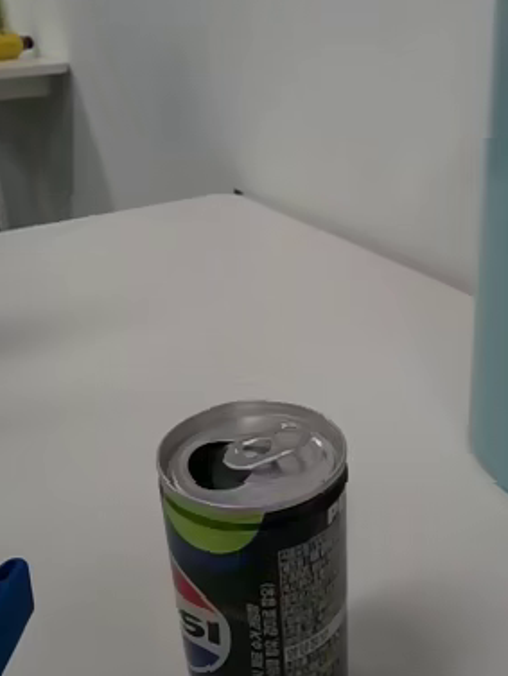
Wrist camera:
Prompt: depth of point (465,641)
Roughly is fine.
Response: 25 cm

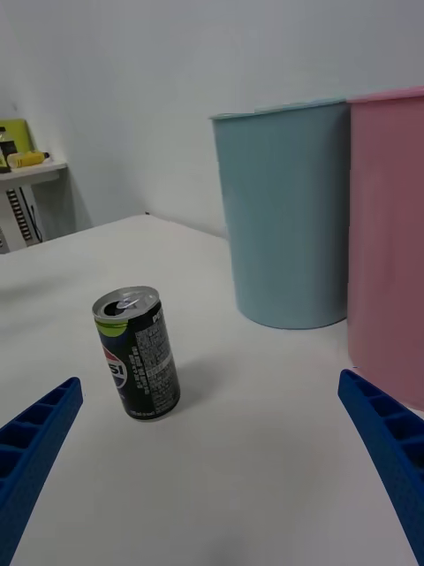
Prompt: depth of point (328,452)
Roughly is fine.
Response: 24 cm

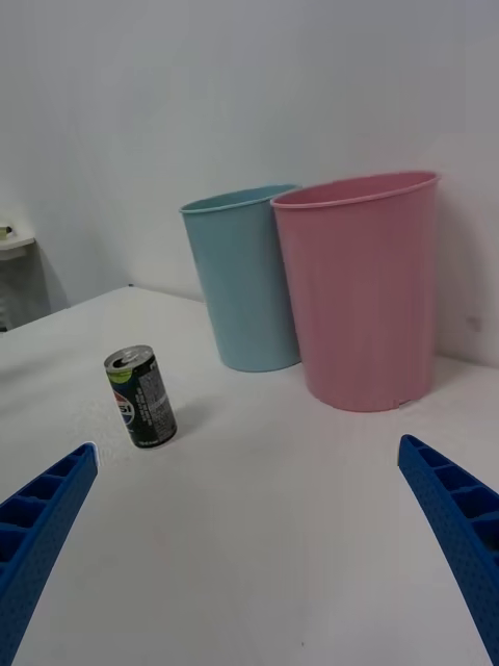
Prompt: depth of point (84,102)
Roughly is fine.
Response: 91 cm

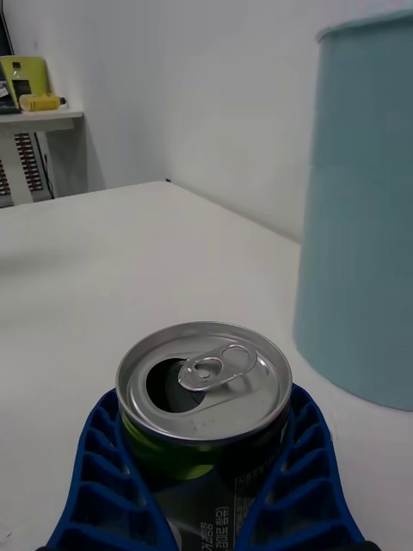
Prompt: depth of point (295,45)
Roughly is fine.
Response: 40 cm

